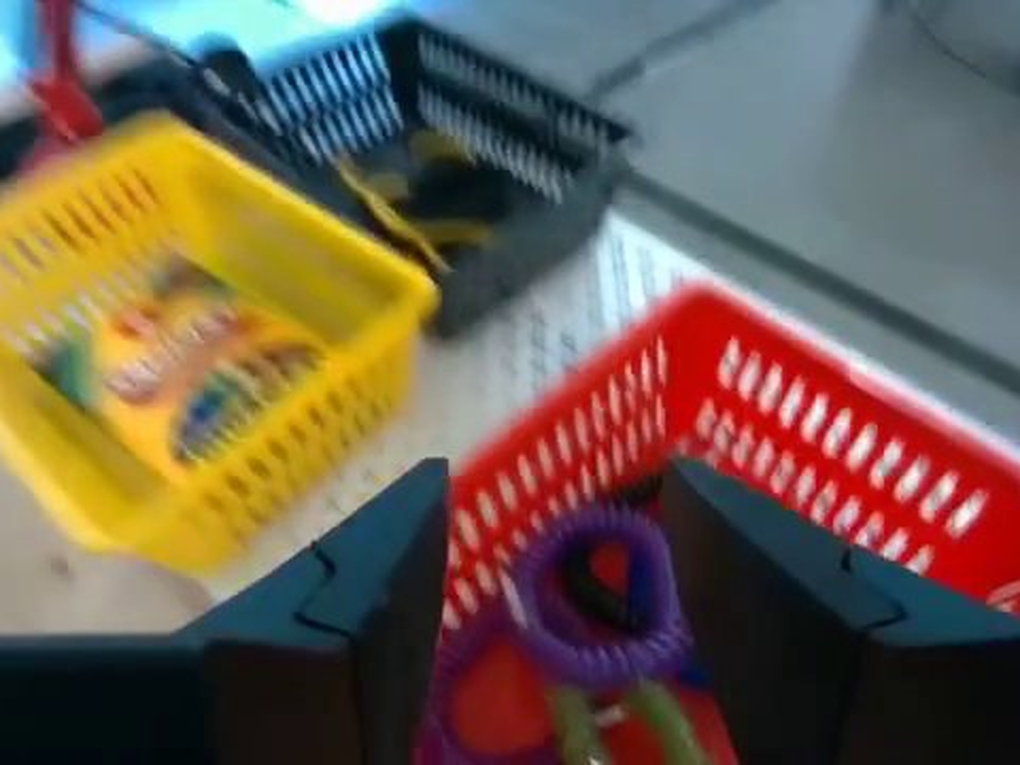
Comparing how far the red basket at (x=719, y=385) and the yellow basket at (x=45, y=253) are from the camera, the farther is the yellow basket.
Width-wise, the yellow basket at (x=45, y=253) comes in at 4.5 inches.
